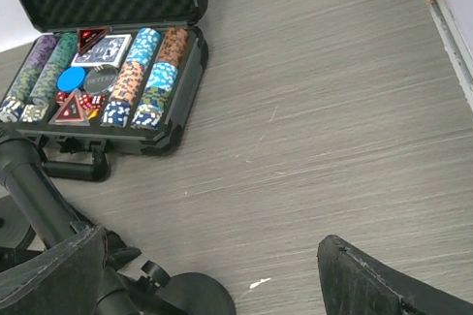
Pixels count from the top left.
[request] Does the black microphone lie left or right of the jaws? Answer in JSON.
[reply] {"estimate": "left"}
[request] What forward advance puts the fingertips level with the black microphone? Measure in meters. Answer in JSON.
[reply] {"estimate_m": 0.175}
